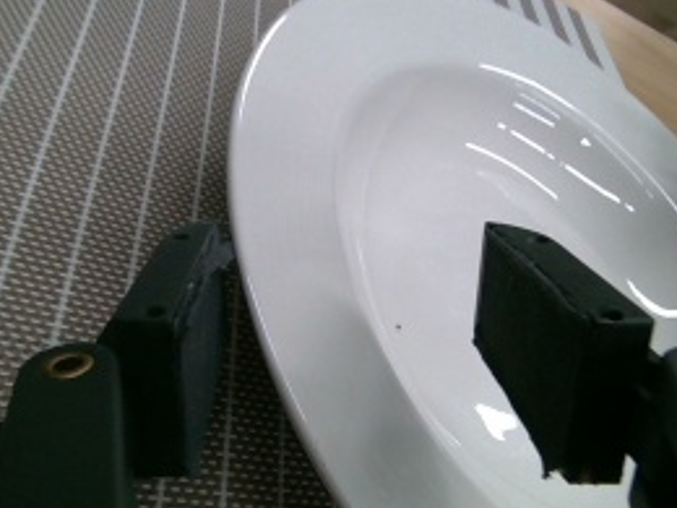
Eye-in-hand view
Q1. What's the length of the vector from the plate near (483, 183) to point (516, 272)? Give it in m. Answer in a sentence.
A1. Taking depth into account, the plate near (483, 183) and point (516, 272) are 0.115 meters apart.

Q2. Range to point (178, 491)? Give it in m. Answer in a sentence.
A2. From where the picture was taken, point (178, 491) is about 0.110 meters away.

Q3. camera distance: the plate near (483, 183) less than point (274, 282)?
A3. no

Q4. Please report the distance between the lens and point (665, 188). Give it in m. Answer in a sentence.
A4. The distance between the camera and point (665, 188) comes out to 0.210 meters.

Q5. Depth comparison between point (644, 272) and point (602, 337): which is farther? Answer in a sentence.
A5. From the camera's viewpoint, the farther of point (644, 272) and point (602, 337) is point (644, 272).

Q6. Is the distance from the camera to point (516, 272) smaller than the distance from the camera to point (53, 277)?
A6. yes

